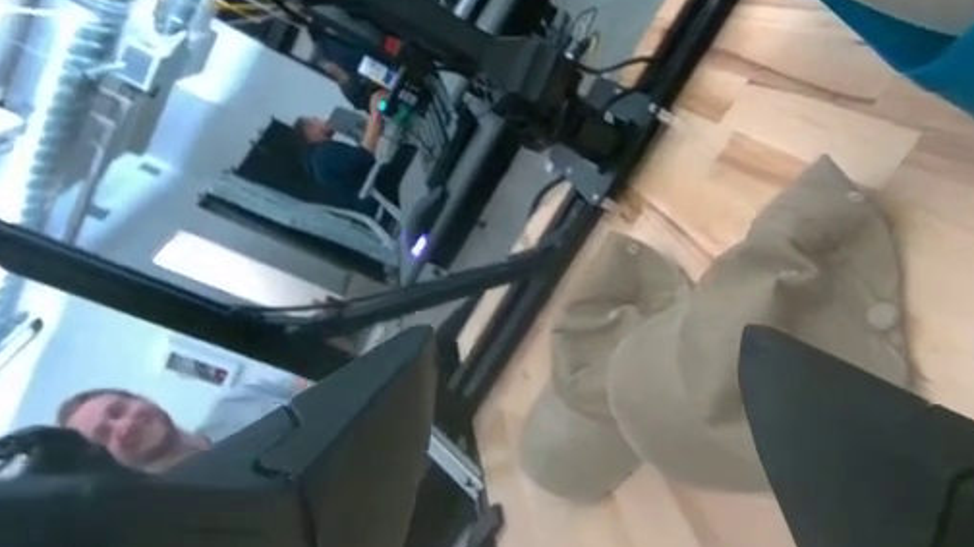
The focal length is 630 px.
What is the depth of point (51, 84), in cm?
393.2
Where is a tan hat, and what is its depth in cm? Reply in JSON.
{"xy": [580, 460], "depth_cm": 47.9}
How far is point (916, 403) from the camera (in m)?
0.077
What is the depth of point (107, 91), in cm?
428.7
